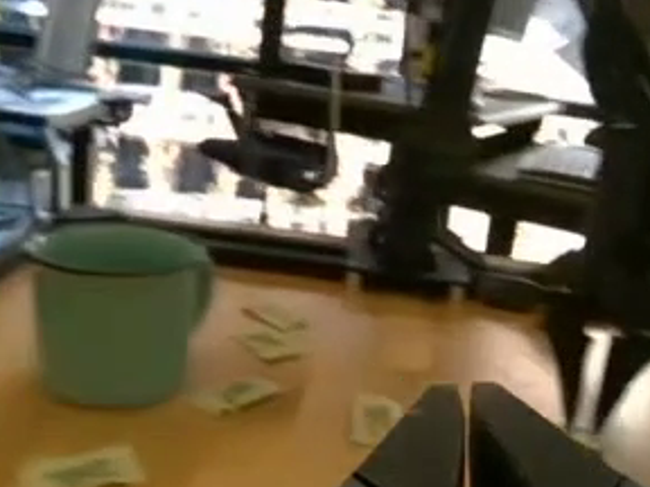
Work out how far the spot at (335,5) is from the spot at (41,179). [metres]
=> Around 1.317 m
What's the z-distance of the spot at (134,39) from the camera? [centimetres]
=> Around 292.7 cm
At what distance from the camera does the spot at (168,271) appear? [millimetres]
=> Around 463 mm
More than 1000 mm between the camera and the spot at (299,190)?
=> Yes
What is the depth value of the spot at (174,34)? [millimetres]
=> Around 2931 mm
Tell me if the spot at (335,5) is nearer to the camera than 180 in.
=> Yes
